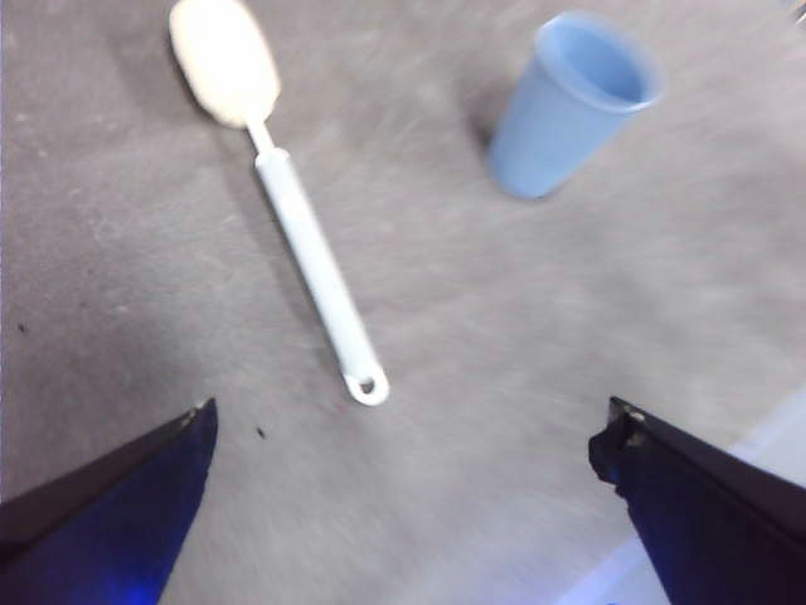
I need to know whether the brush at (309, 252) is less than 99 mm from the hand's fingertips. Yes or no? No.
